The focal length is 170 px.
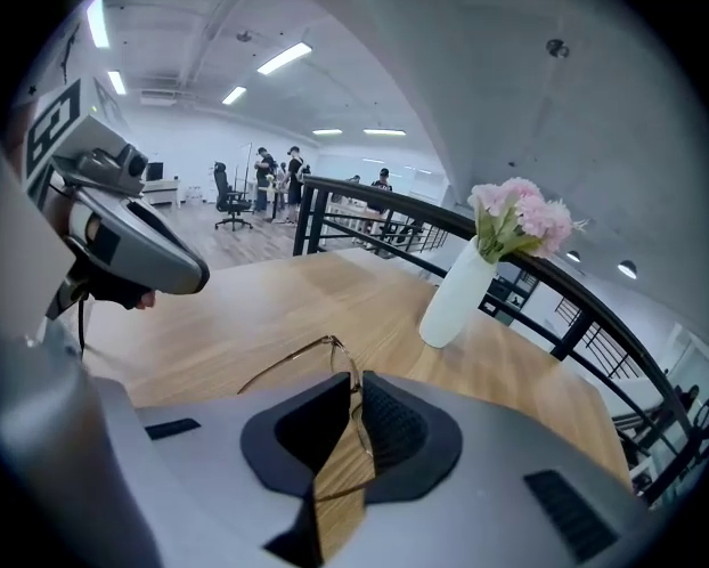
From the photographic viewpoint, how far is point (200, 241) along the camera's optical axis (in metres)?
1.963

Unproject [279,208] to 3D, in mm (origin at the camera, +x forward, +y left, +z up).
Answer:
(3830, 1823, 1855)

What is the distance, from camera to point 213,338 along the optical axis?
18.4 centimetres

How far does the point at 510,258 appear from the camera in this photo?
467mm

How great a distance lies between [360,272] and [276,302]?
27.1 centimetres

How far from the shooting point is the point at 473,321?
420 mm

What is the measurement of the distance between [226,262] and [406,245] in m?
2.852

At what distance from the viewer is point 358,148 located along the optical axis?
4520mm

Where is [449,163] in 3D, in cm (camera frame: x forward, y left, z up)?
(263.5, -179.5, 230.0)

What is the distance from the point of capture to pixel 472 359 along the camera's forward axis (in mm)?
278

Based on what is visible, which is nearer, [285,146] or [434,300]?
[434,300]

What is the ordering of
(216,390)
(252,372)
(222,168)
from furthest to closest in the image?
(222,168) > (252,372) > (216,390)

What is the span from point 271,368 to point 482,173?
555.5cm

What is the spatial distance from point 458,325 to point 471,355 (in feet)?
0.325

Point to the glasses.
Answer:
(334, 347)

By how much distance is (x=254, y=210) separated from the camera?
371.3 centimetres

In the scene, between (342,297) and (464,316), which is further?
(342,297)

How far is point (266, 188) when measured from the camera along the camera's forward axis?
3.250m
